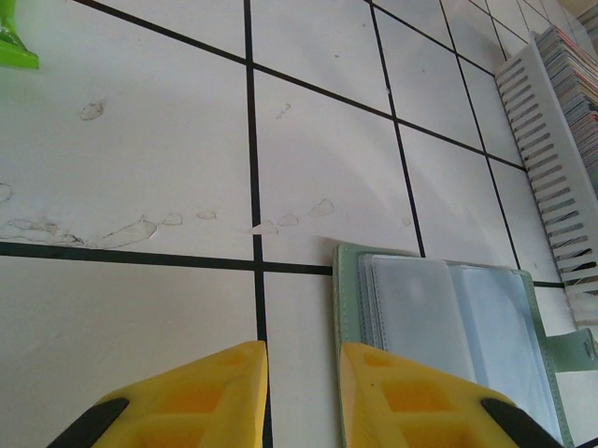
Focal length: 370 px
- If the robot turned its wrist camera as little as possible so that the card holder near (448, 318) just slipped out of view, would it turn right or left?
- Left
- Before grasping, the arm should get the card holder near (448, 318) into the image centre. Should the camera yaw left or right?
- Right
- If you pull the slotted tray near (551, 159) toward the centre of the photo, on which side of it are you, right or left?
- Left
